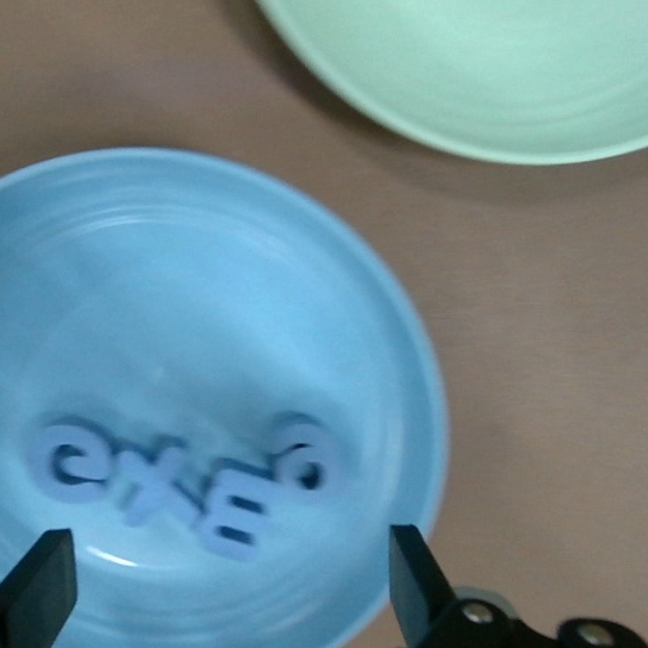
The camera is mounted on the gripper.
Quick one: in the hand's frame, is the blue plate @ column 158, row 304 up or down from the tool line, and how far?
A: up 67 mm
B: down 67 mm
A
how much do i slide the jaws over and up or down so they're lined up on the green plate @ column 500, row 80
A: left 92 mm and up 146 mm
B: right 92 mm and up 146 mm
C: left 92 mm and down 146 mm
D: right 92 mm and down 146 mm
B
How far should the end effector advance along its axis to be level with the blue plate @ column 158, row 304?
A: 6 mm
B: 49 mm
C: 24 mm
D: 12 mm
B
Which side would I find the blue plate @ column 158, row 304 on relative to my fingers, left or right?
A: right
B: left
B
how far in front of the tool tip is the green plate @ column 500, row 80, along the approach
A: 40 mm
B: 69 mm
C: 24 mm
D: 14 mm
A
